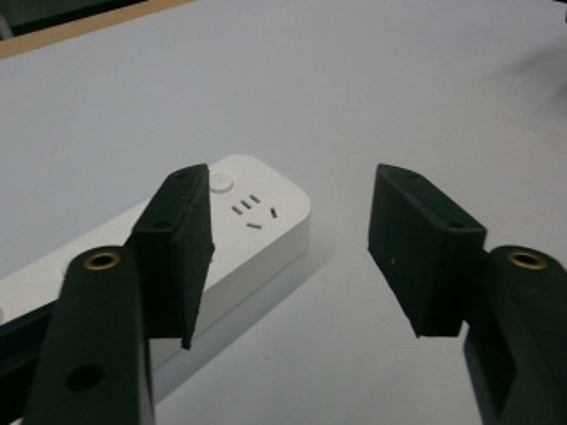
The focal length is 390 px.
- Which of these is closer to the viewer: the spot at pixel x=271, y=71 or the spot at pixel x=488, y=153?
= spot at pixel x=488, y=153
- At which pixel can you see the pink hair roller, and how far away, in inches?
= Can't see any pink hair roller
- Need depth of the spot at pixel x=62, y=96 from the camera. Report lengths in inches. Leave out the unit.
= 13.4
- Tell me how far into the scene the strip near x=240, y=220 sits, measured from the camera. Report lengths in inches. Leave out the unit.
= 7.9
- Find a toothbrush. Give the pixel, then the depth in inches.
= No toothbrush in this image
